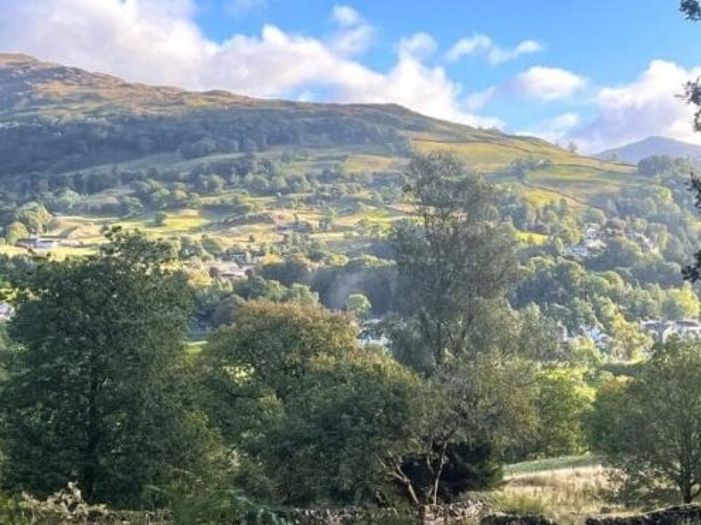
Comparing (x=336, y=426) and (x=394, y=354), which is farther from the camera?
(x=394, y=354)

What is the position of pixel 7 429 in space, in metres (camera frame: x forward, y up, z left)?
(23.05, -3.78, 7.74)

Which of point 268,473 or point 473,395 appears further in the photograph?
point 473,395

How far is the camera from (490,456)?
29.5 meters

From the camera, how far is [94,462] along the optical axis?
22682mm

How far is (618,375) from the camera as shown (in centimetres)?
5499

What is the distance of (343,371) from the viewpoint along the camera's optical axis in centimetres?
3113

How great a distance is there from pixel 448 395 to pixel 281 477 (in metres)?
5.77

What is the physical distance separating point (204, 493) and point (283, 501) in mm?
21972

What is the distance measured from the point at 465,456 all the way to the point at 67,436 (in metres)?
11.7

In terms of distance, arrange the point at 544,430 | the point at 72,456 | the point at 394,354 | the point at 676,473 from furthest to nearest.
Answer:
the point at 544,430 → the point at 394,354 → the point at 676,473 → the point at 72,456

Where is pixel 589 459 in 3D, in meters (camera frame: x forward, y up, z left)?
(46.07, -9.55, -11.64)

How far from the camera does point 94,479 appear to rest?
74.4 ft

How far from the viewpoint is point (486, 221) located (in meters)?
43.6

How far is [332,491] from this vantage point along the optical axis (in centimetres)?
2566

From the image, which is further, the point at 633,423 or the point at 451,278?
the point at 451,278

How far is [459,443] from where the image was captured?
28.7m

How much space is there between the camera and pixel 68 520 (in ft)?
12.6

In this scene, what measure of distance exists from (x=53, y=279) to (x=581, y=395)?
128 ft

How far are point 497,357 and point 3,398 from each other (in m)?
19.2

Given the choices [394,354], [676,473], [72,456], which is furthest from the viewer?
[394,354]

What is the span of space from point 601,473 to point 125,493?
58.8 ft

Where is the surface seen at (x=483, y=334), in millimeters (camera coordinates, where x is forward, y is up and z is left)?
(41498, -3136, -5828)
